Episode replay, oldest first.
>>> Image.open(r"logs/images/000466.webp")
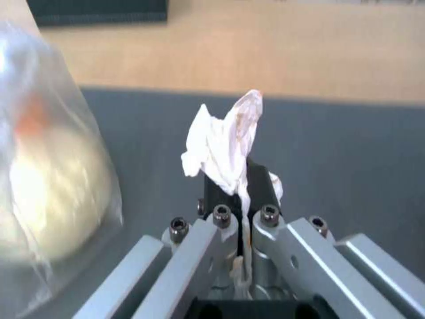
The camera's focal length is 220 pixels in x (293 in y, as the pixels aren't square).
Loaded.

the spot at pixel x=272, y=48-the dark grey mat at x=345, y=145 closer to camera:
the dark grey mat at x=345, y=145
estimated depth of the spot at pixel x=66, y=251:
13.8 cm
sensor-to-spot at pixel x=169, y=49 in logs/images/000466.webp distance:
28.6 cm
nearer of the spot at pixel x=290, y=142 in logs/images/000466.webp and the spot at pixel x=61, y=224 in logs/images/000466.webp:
the spot at pixel x=61, y=224 in logs/images/000466.webp
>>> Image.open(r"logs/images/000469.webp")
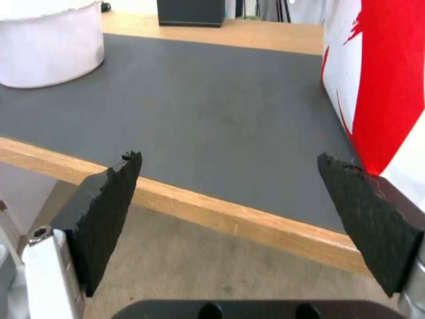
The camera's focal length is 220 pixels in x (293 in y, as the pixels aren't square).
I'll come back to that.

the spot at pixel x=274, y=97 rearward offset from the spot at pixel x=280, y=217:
15.1 cm
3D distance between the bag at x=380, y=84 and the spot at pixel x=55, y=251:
25.8 cm
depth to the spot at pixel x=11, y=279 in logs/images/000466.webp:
13.1 cm
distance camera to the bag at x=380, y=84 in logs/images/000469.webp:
20.0 cm
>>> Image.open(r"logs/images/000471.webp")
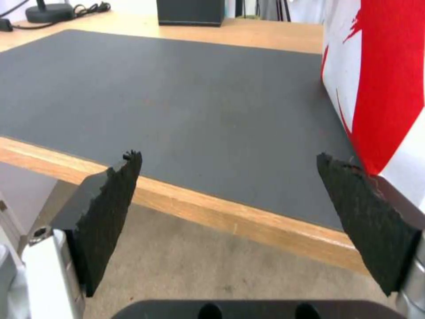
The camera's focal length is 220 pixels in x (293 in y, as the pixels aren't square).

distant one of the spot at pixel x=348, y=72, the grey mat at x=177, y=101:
the grey mat at x=177, y=101
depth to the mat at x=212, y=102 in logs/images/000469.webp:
35.3 cm
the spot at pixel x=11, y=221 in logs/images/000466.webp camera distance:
11.1 cm
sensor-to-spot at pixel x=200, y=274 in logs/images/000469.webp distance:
99.5 cm
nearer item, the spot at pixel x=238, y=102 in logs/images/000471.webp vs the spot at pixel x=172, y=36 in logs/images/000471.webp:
the spot at pixel x=238, y=102 in logs/images/000471.webp
